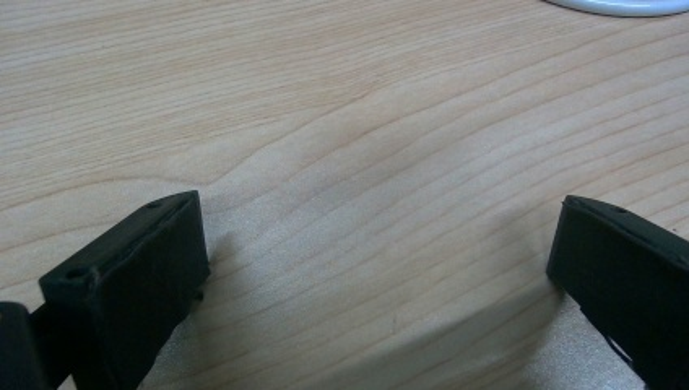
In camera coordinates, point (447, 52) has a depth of 130 millimetres.
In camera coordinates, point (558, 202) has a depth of 108 millimetres.
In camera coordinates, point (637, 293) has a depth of 62 millimetres.
